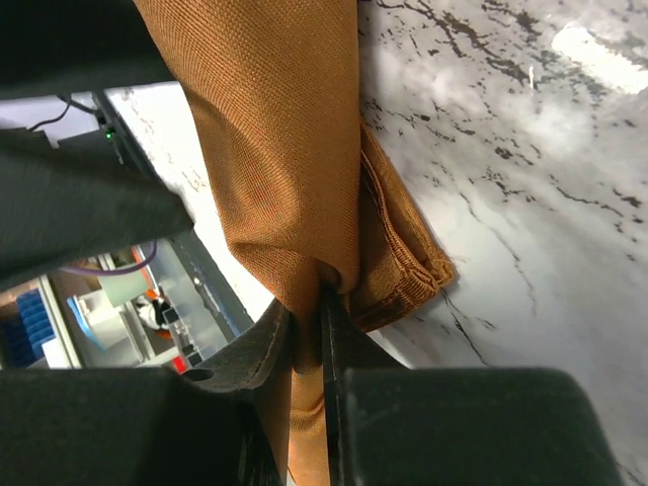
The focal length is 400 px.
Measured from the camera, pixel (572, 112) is 6.1cm away.
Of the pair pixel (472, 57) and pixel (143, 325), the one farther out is pixel (143, 325).
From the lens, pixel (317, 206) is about 10.0cm away.
